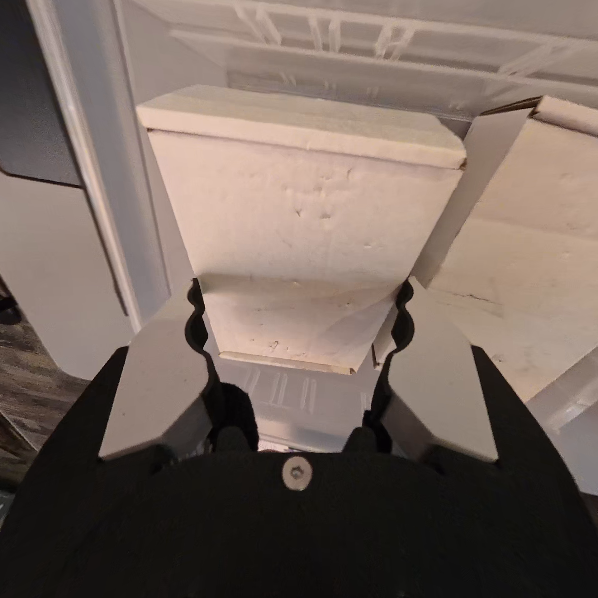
Q1. I need to know if the white mailer box at x=307, y=210 is closer than 4 centimetres to the camera. Reply YES or NO.
A1. NO

Q2. How far is the spot at x=478, y=258 from where the picture was taken? In cm, please. Just the number.
A2. 13.1

Q3. I want the one farther from the camera, the spot at x=300, y=200 or the spot at x=379, y=306.
A3. spot at x=379, y=306

Q4. Depth estimate for the spot at x=297, y=275, please. In cm, please. Just the number.
A4. 12.2

Q5. When you look at this picture and think about how far things are from the camera, which would you say is nearer, the spot at x=447, y=78 or the spot at x=278, y=402?
A5. spot at x=447, y=78

Q6. Estimate how far from the lens the spot at x=319, y=220 is. In cm, please. Just the number.
A6. 10.2

Q7. Please estimate how far the white mailer box at x=307, y=210 lies from the spot at x=297, y=275. In cm, please. Just the number.
A7. 3.3

